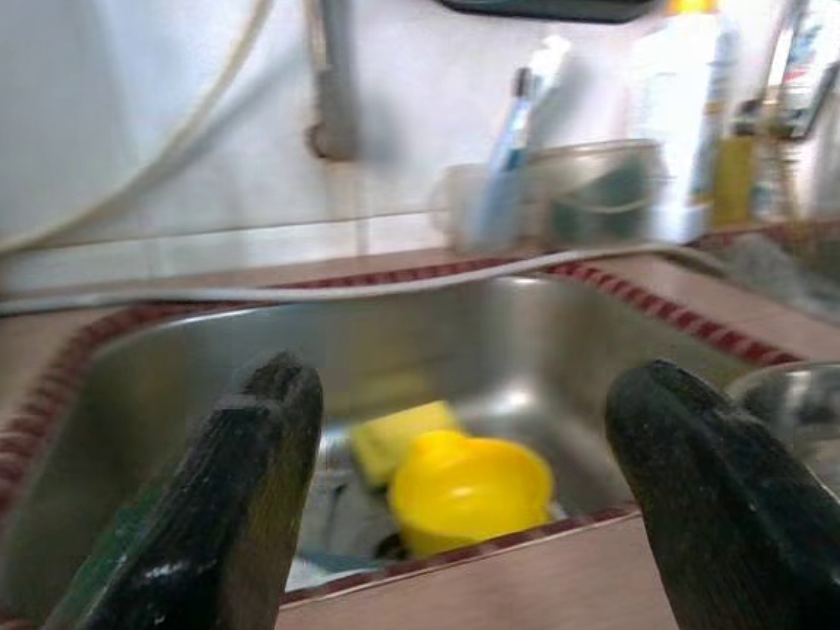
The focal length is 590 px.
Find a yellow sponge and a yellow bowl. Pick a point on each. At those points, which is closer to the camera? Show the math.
Yellow sponge: at (382, 440), depth ≈ 51.5 cm
Yellow bowl: at (463, 490), depth ≈ 43.4 cm
Depths: 43.4 < 51.5
Answer: yellow bowl
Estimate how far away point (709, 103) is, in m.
0.530
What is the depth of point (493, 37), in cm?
54.8
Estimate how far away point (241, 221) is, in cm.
53.4
